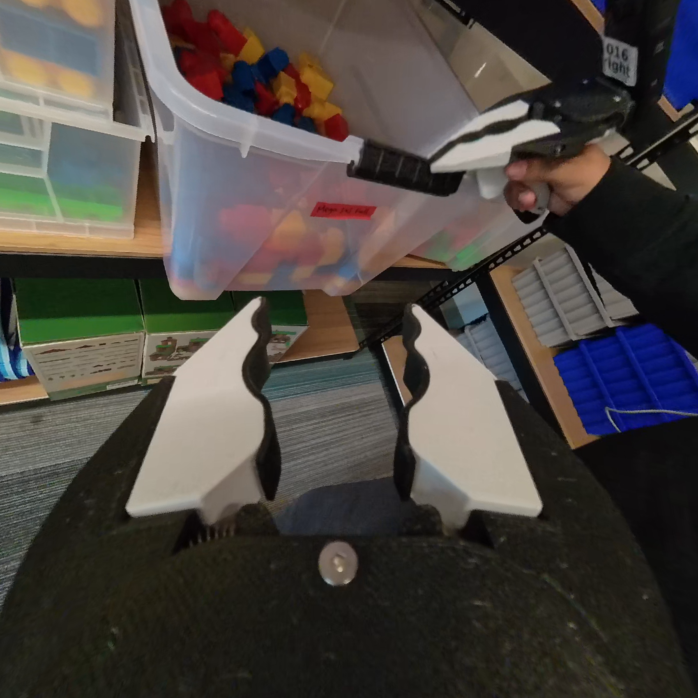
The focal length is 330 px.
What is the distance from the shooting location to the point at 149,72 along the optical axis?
0.622 ft

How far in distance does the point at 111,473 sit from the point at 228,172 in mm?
258

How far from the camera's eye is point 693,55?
0.457m

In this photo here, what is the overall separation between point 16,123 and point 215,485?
434mm

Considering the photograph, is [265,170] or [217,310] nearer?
[265,170]

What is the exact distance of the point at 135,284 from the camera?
2.284ft

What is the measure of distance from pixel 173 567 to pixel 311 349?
1240mm

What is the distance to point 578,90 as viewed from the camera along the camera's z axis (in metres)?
0.286

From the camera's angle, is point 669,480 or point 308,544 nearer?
point 308,544

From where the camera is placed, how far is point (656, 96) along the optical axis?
0.895 feet

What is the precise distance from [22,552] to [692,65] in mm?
1560

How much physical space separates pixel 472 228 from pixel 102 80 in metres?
0.635

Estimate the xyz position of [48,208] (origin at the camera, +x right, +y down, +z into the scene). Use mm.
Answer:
(-362, -170, 385)

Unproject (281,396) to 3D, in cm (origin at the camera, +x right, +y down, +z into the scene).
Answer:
(-25.8, 17.3, 124.7)

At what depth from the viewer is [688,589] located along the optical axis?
0.159 metres

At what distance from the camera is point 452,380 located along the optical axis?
0.302 ft

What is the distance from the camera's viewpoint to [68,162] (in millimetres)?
342

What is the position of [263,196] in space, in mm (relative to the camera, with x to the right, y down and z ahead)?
(-81, -143, 303)

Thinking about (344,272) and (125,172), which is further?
(344,272)

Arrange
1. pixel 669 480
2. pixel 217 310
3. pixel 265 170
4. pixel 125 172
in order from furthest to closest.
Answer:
pixel 217 310
pixel 125 172
pixel 265 170
pixel 669 480

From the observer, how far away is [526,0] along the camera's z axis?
30.8cm

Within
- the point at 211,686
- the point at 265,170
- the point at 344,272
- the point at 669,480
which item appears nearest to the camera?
the point at 211,686

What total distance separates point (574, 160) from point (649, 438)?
24.6 centimetres
